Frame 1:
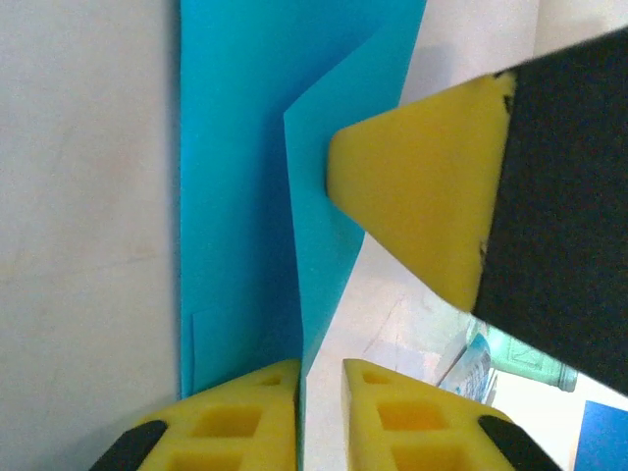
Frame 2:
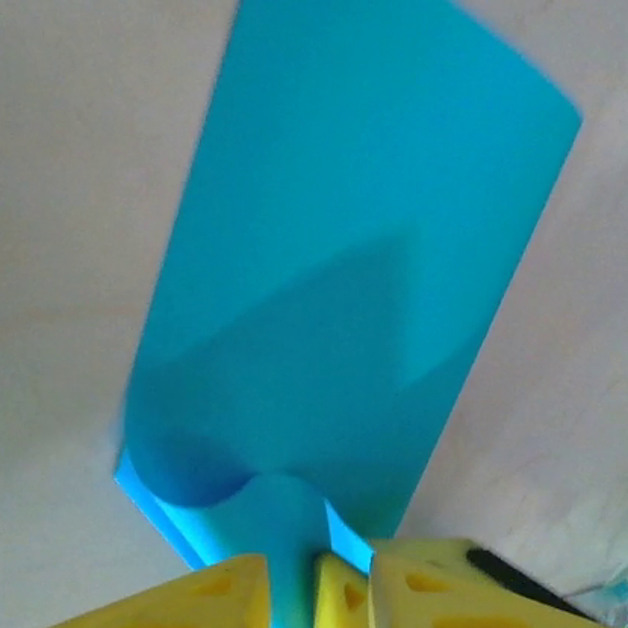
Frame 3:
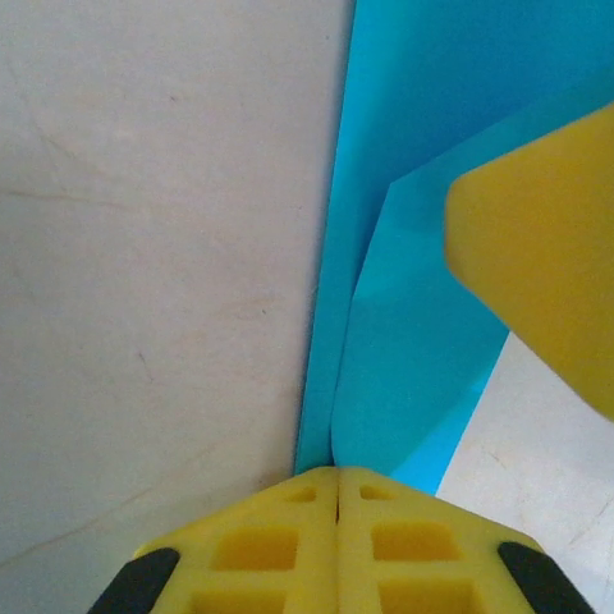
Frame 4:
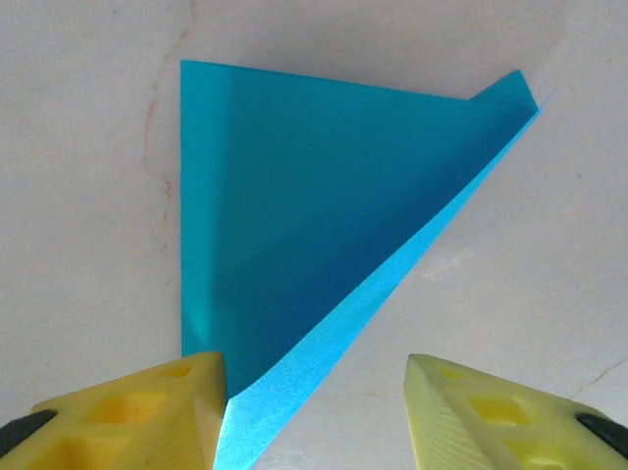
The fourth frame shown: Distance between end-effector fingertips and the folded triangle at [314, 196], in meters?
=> Approx. 0.045 meters.
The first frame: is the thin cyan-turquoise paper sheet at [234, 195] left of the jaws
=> Yes.
